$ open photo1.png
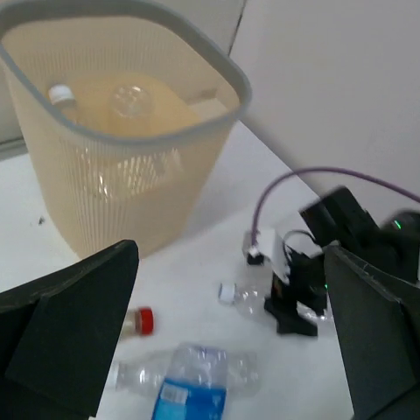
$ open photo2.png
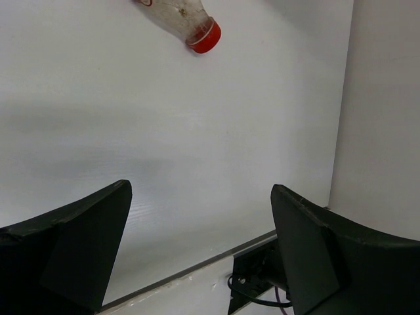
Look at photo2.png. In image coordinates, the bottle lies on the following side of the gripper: left.
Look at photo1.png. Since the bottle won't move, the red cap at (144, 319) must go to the left in the image to meet it.
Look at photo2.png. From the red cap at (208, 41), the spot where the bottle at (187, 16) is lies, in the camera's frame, 2.2 cm left, 1.2 cm up and 2.8 cm back.
